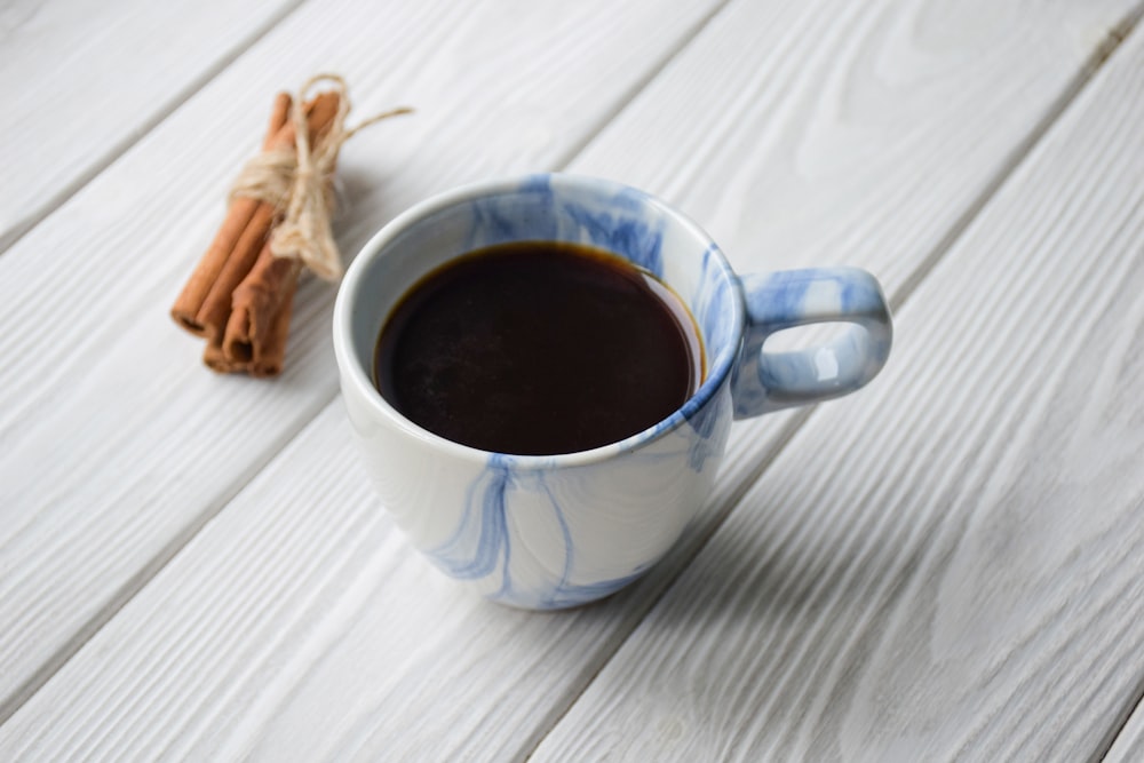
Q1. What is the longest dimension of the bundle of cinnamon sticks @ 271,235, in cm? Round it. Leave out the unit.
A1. 8

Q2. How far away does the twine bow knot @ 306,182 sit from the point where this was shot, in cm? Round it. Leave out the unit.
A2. 46

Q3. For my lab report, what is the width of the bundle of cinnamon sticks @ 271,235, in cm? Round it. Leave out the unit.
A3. 3

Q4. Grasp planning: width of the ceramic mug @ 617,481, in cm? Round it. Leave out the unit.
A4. 8

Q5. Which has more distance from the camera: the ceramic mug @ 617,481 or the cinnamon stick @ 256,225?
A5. cinnamon stick

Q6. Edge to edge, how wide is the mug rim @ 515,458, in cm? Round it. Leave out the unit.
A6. 8

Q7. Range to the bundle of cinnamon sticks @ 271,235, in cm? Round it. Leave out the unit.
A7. 46

